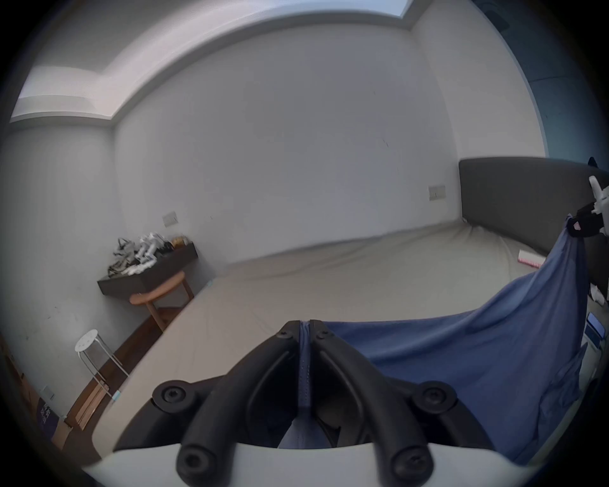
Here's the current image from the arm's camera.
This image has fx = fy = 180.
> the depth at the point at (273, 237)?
1.283m.
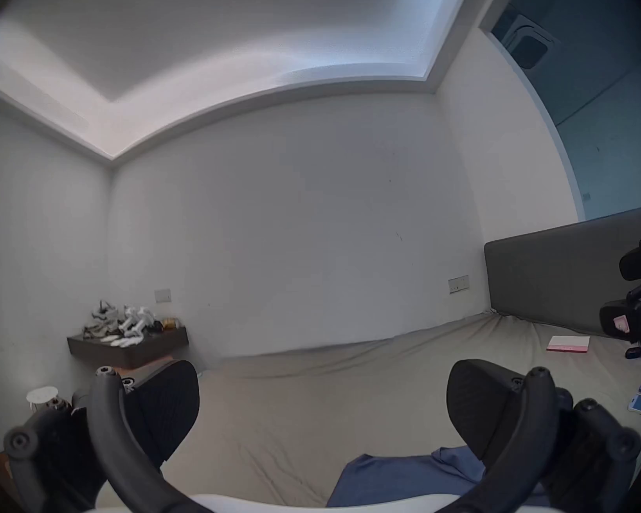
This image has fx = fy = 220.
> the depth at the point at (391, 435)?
0.487m.
